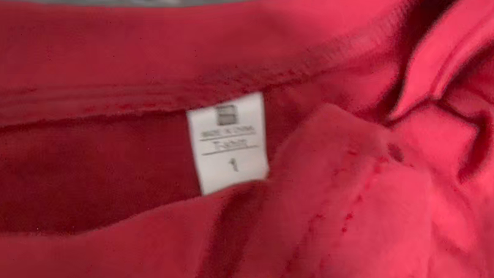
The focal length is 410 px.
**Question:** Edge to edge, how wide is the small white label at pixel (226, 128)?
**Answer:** approx. 1.9 centimeters

